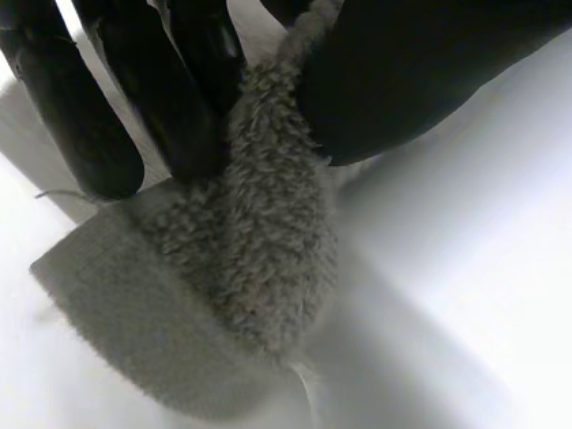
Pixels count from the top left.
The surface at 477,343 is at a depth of 22 centimeters.
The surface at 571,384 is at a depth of 21 centimeters.
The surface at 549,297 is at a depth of 23 centimeters.
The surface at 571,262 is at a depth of 23 centimeters.
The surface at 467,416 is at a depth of 21 centimeters.
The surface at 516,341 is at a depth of 22 centimeters.
